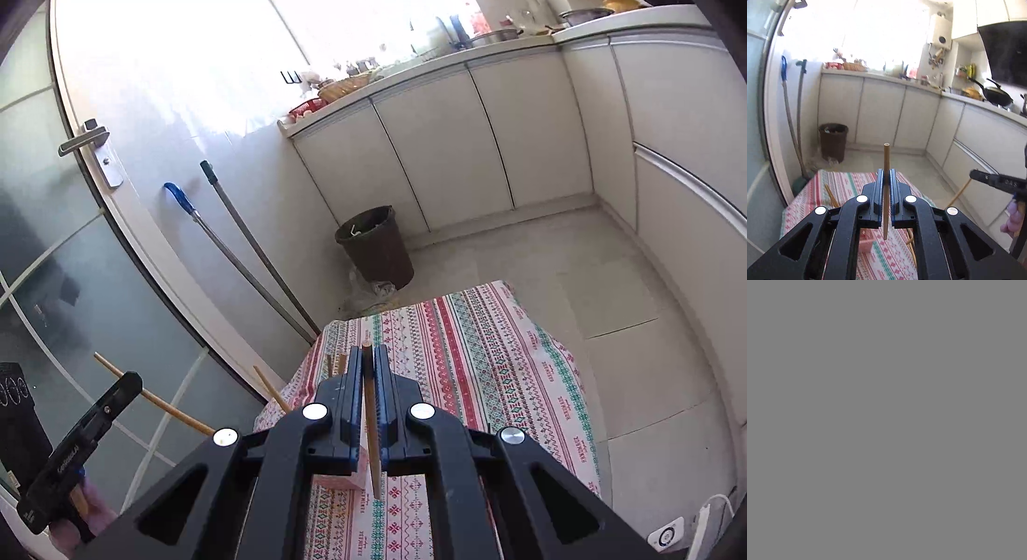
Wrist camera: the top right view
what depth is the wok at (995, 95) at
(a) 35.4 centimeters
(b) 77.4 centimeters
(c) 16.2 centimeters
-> (b)
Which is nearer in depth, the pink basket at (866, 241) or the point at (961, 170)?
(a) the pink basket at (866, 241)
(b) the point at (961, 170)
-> (a)
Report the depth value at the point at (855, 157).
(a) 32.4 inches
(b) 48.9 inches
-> (b)
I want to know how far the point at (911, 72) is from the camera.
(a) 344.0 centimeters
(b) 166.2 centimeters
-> (b)
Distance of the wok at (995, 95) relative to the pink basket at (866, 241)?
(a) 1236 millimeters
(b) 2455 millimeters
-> (a)
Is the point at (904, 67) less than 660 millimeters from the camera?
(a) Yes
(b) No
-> (b)
